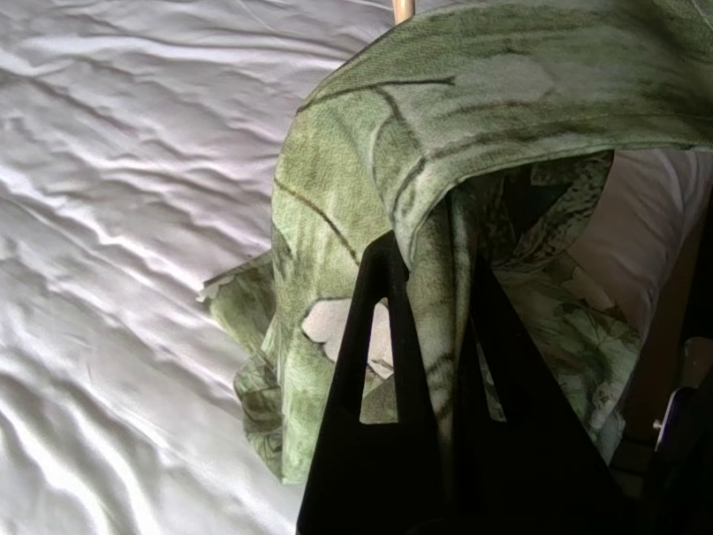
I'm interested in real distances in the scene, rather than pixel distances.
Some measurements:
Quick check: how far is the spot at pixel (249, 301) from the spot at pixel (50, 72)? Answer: Around 0.409 m
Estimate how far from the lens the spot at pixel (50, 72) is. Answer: Around 0.680 m
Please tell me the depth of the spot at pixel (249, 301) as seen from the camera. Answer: Around 0.509 m
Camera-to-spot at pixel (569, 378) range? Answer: Around 0.460 m
